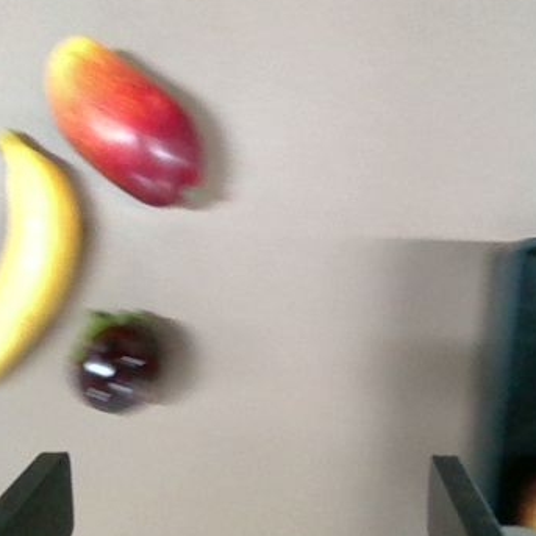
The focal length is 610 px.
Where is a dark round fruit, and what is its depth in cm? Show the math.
Location: (117, 368)
Edge pixels: (117, 316), (117, 411)
Apparent size = 411 - 316 = 95 px
Actual size ~ 6.0 cm
Distance = focal length * actual size / apparent size = 610 * 6.0 / 95 = 38.5 cm
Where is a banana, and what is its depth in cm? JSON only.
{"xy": [21, 299], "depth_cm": 39.2}
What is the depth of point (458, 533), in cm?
12.3
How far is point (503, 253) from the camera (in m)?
0.371
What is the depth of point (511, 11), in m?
0.357
